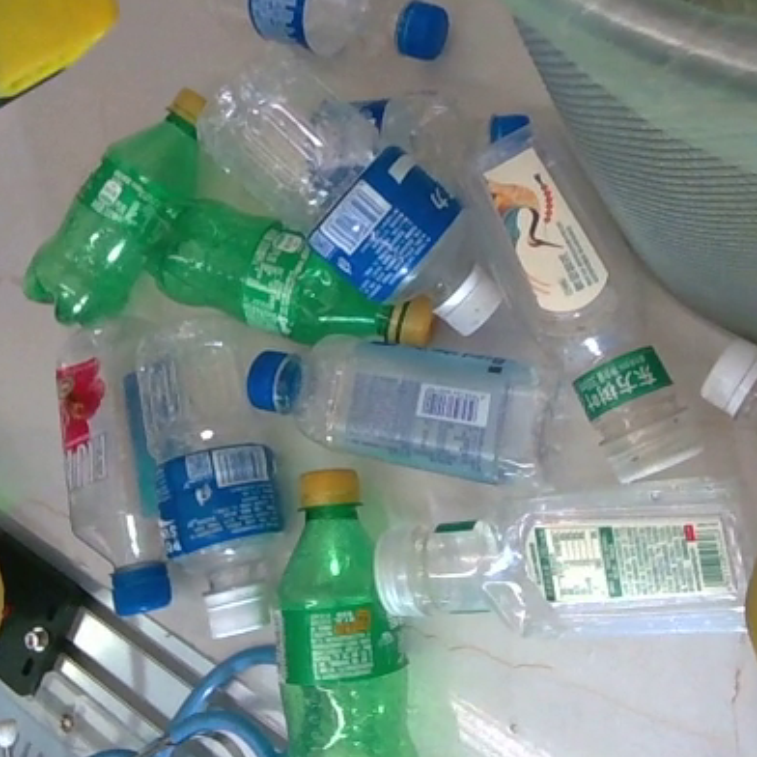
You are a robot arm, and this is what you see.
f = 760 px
If you spun the picture half a turn, which of the blue cap at pixel (420, 22) or the green bottle at pixel (338, 644) would sit higher in the frame? the green bottle
In OpenGL-style texture coordinates with v = 0 at the bottom of the image, which has the greater v, the green bottle at pixel (338, 644) or the blue label at pixel (377, 234)? the blue label
